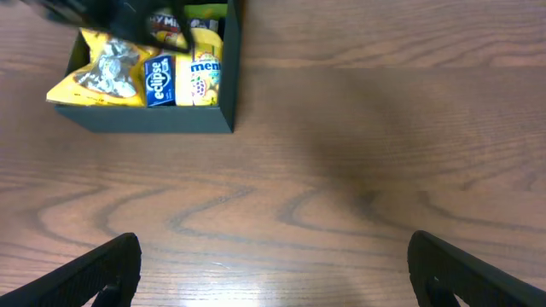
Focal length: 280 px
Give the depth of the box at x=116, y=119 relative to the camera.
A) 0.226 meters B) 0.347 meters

B)

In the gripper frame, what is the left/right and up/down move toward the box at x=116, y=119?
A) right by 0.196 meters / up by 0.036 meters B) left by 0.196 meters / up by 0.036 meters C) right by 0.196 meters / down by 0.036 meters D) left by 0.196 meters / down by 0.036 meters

D)

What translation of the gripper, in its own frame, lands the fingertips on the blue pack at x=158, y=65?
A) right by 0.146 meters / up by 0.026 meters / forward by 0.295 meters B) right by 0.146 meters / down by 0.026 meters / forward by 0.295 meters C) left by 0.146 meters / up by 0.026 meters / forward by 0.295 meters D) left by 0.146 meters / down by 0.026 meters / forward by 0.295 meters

C)

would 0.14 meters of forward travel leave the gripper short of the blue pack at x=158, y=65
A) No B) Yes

B)

